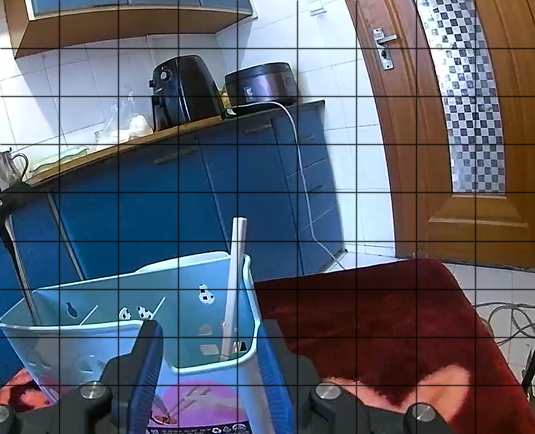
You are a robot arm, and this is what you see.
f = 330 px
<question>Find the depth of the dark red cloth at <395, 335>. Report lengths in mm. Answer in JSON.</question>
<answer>{"estimate_mm": 294}</answer>
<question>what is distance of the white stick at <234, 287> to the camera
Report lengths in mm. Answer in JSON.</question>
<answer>{"estimate_mm": 197}</answer>
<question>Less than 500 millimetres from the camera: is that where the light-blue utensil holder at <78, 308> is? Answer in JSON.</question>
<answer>{"estimate": true}</answer>
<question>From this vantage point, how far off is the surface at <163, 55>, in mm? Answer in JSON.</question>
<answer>{"estimate_mm": 1405}</answer>
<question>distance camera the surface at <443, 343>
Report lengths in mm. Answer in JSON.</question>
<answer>{"estimate_mm": 263}</answer>
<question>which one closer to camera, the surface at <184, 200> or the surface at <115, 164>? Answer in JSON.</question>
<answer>{"estimate": "surface at <115, 164>"}</answer>
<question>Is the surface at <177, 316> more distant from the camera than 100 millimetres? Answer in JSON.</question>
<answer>{"estimate": true}</answer>
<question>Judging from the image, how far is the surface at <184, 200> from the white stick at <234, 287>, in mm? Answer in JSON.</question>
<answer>{"estimate_mm": 760}</answer>
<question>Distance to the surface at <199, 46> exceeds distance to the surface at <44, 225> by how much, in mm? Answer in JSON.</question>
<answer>{"estimate_mm": 967}</answer>
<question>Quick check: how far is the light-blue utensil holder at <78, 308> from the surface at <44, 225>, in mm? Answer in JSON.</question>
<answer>{"estimate_mm": 519}</answer>
